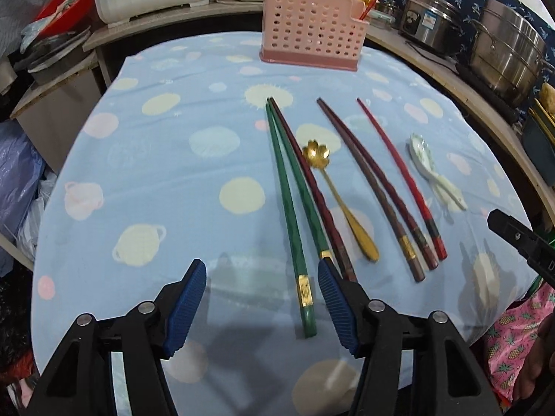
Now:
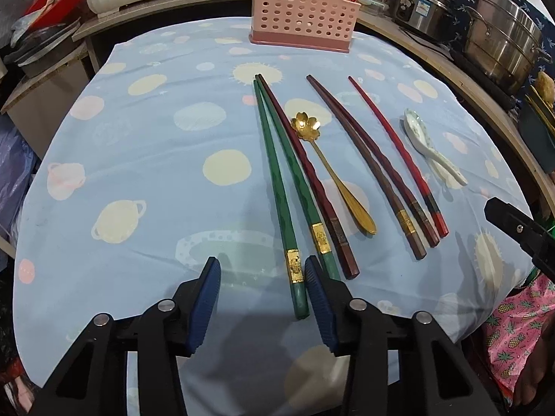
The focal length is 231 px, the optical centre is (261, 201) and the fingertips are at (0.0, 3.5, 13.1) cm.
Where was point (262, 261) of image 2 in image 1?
[275, 285]
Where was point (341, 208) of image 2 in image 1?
[348, 235]
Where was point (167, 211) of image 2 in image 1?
[186, 237]
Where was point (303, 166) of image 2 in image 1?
[313, 195]
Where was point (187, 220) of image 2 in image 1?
[205, 246]
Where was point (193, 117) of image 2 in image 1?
[207, 143]
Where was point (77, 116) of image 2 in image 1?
[91, 133]
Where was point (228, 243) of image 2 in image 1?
[244, 269]
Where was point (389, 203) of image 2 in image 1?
[392, 230]
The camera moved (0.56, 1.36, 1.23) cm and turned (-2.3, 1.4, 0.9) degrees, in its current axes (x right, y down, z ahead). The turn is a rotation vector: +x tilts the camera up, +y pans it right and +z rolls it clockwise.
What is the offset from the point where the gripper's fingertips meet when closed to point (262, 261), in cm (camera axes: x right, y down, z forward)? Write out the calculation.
Same point in image 1: (275, 285)
Lens distortion: too large to triangulate
Estimated depth ≈ 13.1 cm
Right of the camera = (x − centre x) × depth ÷ focal length = (262 − 261) × 13.1 ÷ 231 = 0.1 cm
Down from the camera = (y − centre y) × depth ÷ focal length = (261 − 201) × 13.1 ÷ 231 = 3.4 cm
From the fingertips = (right, down, depth) − fingertips = (0.1, 3.4, 13.1) − (0.0, 3.5, 13.1) = (0.1, -0.1, 0.0) cm
Between the fingers? yes
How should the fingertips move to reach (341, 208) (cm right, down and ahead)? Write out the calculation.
Same point in image 1: (348, 235)
Lens distortion: too large to triangulate
Estimated depth ≈ 15.4 cm
Right of the camera ≈ 5.6 cm
Down from the camera ≈ 0.5 cm
From the fingertips = (right, down, depth) − fingertips = (5.6, 0.5, 15.4) − (0.0, 3.5, 13.1) = (5.6, -3.0, 2.3) cm
Between the fingers? no
